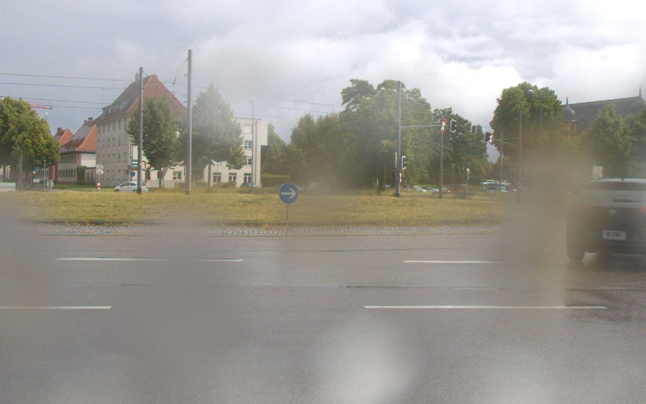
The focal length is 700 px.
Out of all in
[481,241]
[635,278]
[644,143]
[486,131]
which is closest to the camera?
[635,278]

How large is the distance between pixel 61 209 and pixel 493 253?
14048 mm

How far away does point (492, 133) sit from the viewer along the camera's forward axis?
65576mm

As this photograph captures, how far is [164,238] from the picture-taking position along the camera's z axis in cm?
1615

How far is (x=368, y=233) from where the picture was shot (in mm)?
17669

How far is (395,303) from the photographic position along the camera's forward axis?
8.63m

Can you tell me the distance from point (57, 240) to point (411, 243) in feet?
25.3

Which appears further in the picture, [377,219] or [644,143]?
[644,143]

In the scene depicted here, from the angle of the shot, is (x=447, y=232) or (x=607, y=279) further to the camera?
(x=447, y=232)

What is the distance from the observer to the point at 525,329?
7.22m

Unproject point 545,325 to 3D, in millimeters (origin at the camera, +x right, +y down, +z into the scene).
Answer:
(2425, 1275, 7700)

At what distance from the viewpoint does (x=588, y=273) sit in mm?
11608

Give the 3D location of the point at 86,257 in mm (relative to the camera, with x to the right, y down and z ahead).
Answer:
(-4234, 942, 12501)

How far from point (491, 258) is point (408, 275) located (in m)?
2.91

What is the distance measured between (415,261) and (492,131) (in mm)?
55297

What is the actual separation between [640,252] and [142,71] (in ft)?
141

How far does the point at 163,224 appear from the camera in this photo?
1832 centimetres

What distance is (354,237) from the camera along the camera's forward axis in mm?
16736

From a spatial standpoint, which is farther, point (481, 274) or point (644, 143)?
point (644, 143)

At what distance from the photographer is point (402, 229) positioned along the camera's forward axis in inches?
738

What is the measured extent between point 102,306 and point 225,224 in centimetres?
1065

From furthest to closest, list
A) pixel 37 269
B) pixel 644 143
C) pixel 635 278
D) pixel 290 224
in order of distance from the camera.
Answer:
pixel 644 143 > pixel 290 224 > pixel 635 278 > pixel 37 269

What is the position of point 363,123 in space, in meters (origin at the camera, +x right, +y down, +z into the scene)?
(4.56, -8.39, 78.42)
